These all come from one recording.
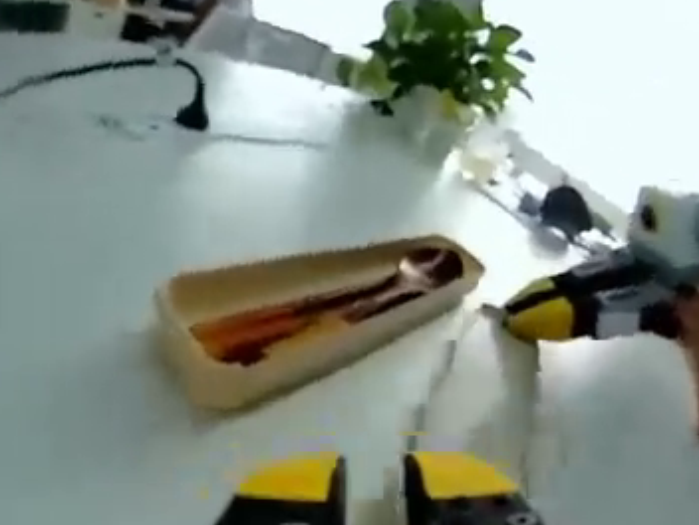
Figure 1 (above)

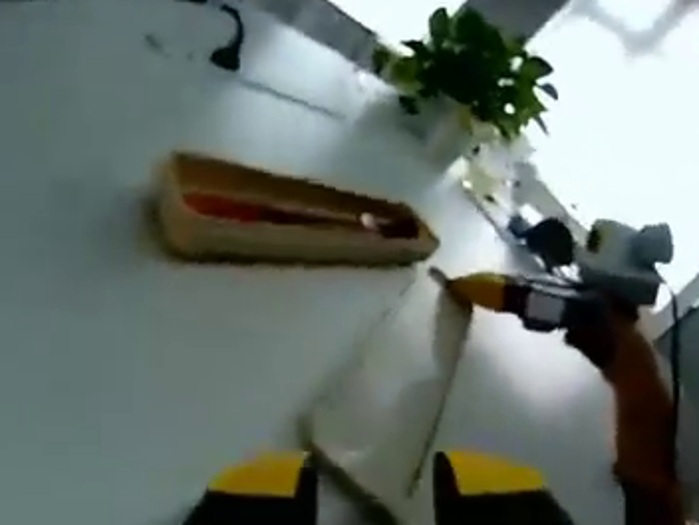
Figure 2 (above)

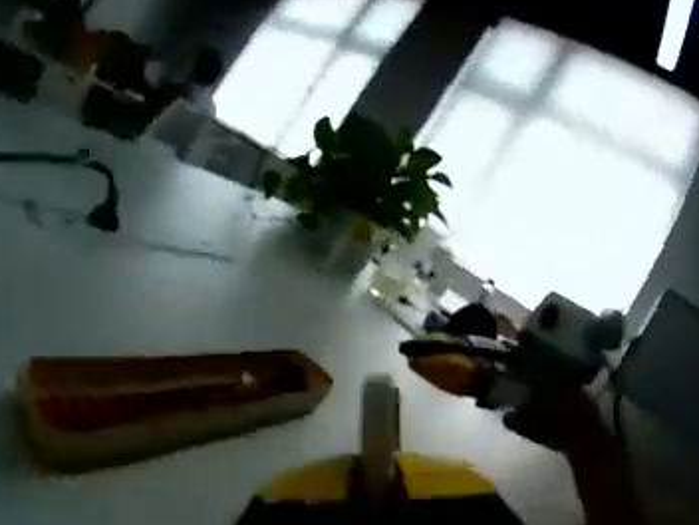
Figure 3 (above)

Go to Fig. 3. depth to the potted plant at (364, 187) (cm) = 96
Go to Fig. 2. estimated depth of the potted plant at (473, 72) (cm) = 85
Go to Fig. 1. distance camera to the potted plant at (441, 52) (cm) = 81
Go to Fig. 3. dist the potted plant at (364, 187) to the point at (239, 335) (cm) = 65
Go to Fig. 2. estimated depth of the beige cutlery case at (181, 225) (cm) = 16
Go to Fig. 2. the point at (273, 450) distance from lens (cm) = 13
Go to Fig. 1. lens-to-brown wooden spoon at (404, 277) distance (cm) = 25
